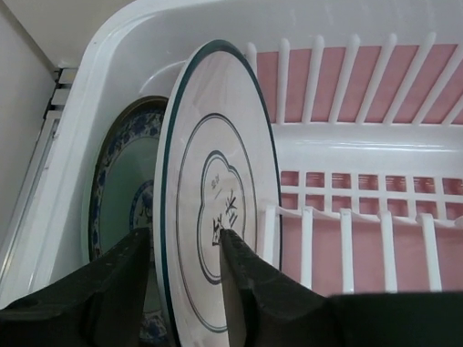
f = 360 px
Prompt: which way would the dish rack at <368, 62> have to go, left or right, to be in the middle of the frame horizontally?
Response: Left

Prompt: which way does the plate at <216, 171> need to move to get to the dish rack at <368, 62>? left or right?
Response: Right

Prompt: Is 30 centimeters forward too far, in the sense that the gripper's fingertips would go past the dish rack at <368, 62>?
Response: Yes

